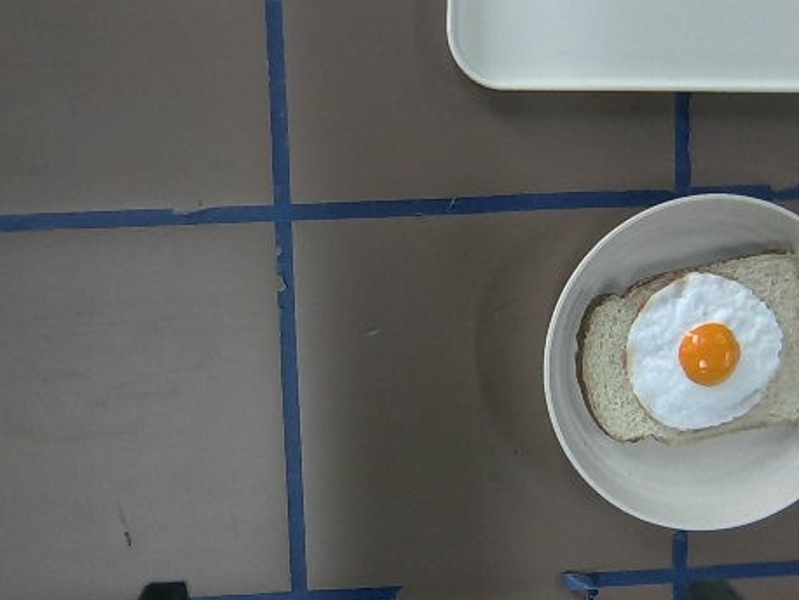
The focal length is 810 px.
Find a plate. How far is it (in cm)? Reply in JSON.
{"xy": [735, 478], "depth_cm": 49.7}
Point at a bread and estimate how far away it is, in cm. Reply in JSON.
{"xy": [770, 274], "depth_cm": 47.6}
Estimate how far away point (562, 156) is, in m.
0.483
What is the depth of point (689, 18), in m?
0.475
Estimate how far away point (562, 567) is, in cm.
50.9
